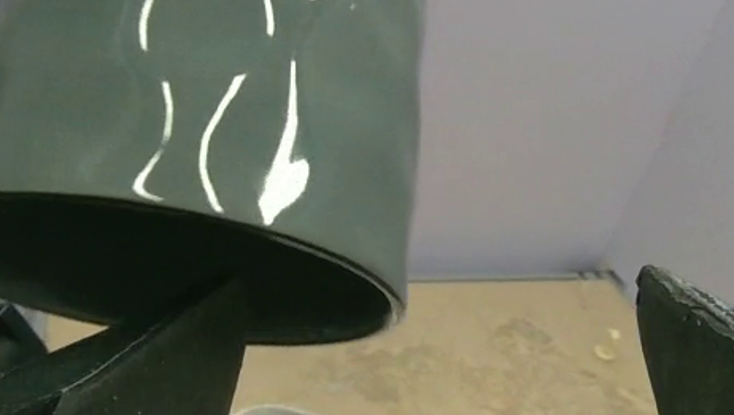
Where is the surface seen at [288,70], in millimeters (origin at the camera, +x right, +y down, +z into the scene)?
(-13, -23, 119)

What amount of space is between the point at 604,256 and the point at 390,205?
0.966 meters

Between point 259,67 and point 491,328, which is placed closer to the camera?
point 259,67

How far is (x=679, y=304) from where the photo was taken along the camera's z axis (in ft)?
0.384

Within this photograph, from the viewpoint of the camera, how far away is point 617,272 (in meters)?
0.998

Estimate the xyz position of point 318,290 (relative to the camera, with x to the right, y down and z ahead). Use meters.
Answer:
(-0.011, 0.019, 0.166)

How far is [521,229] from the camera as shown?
3.105 ft

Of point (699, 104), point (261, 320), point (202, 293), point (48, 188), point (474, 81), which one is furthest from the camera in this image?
point (699, 104)

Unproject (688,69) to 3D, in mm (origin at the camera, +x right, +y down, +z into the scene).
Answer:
(428, -184, 870)

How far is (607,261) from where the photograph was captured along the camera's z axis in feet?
3.349

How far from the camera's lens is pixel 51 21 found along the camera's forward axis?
120mm

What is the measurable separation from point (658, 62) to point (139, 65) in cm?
86.4

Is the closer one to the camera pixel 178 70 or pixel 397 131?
pixel 178 70

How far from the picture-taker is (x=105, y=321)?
165 millimetres

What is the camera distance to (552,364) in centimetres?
78.0

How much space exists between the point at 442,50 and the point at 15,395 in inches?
28.20

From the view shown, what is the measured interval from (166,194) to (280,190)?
17 mm

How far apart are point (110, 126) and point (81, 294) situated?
67 millimetres

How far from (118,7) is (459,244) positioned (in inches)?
32.80

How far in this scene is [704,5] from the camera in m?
0.822

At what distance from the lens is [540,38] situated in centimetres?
78.7

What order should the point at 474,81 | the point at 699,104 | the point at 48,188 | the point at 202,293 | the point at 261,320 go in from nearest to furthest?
the point at 48,188 → the point at 202,293 → the point at 261,320 → the point at 474,81 → the point at 699,104

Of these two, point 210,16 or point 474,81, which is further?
point 474,81
